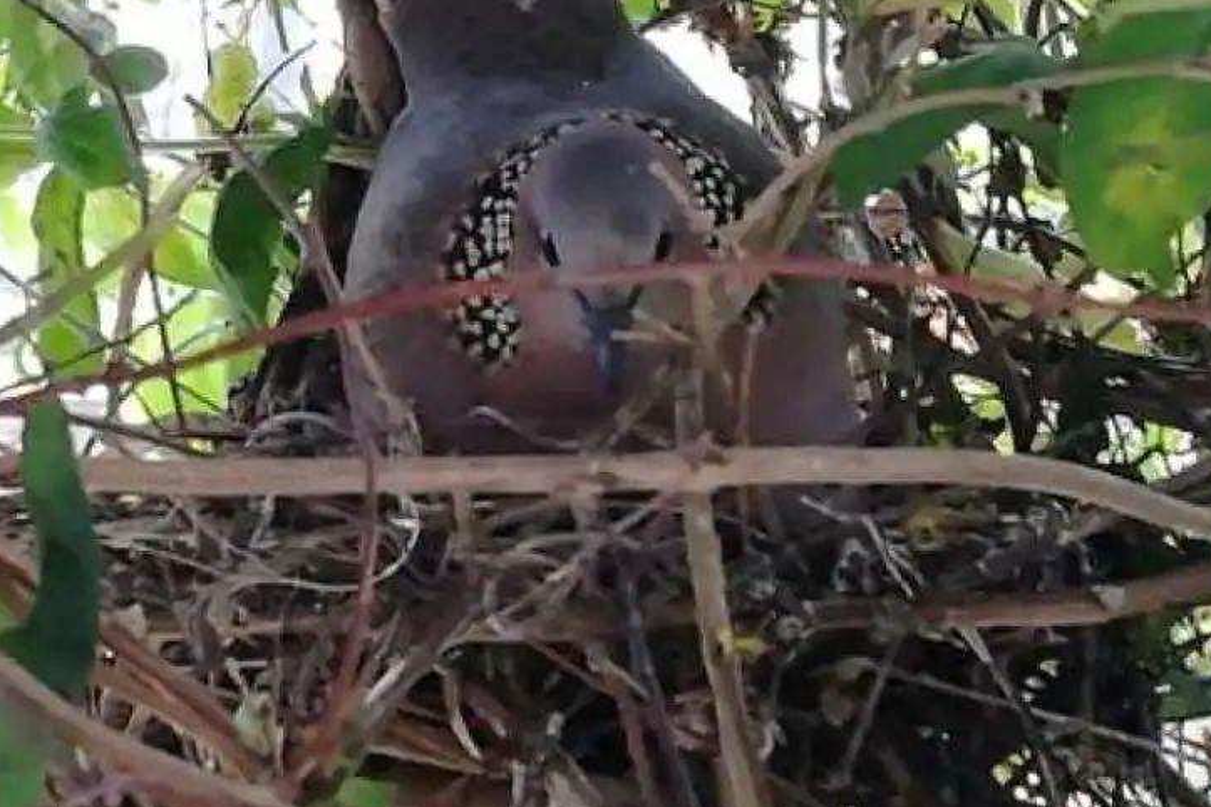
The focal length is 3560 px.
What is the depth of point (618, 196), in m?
0.793
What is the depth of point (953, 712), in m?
0.714
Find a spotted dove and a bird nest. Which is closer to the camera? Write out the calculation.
Spotted dove: pixel (523, 64), depth ≈ 81.8 cm
Bird nest: pixel (642, 727), depth ≈ 67.8 cm
Comparison: 67.8 < 81.8
Closer to the camera: bird nest
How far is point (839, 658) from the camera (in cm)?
71.5
